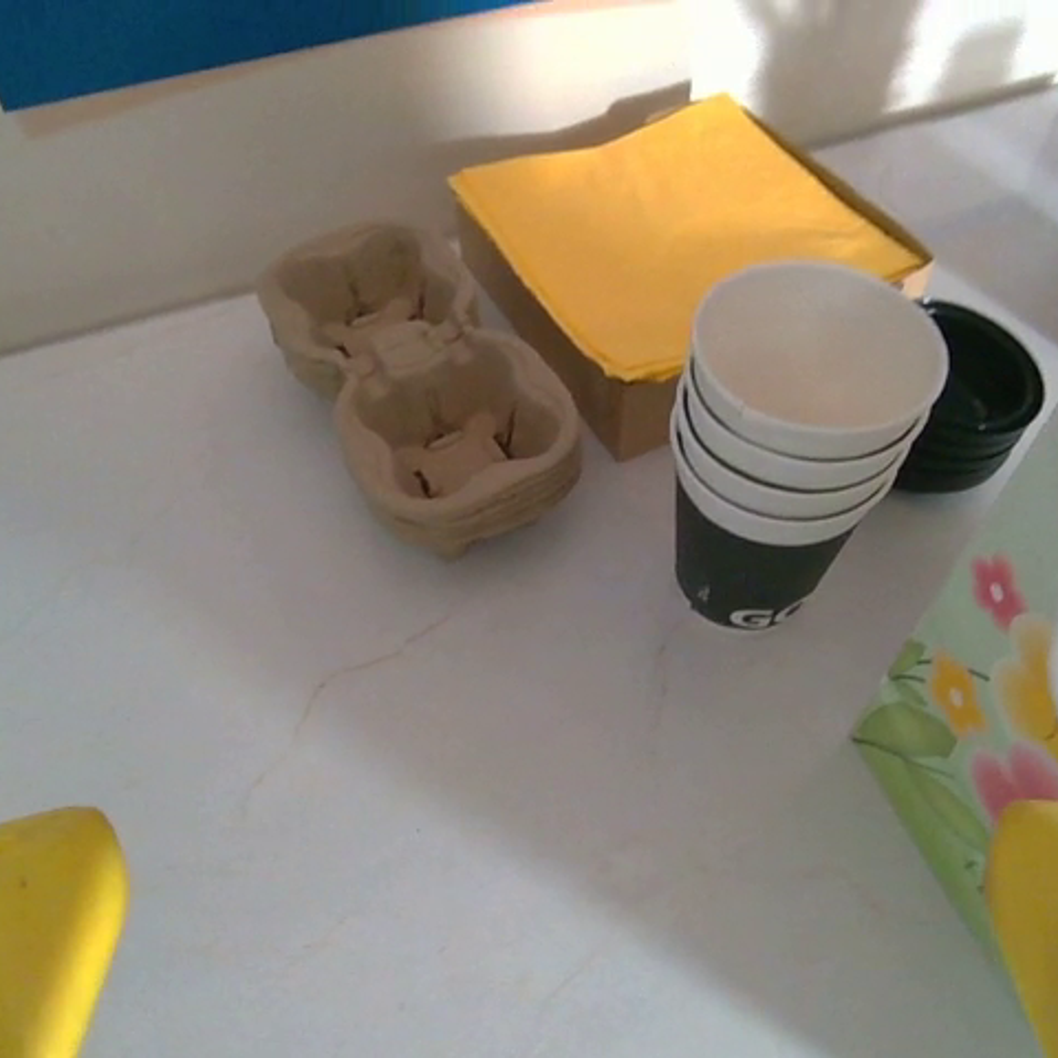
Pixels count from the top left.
Q: Where is the brown cardboard cup carrier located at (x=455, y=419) located with respect to the camera? Answer as x, y, z in inches, with axes x right, y down, z forward.
A: (-1.7, -2.2, 17.6)
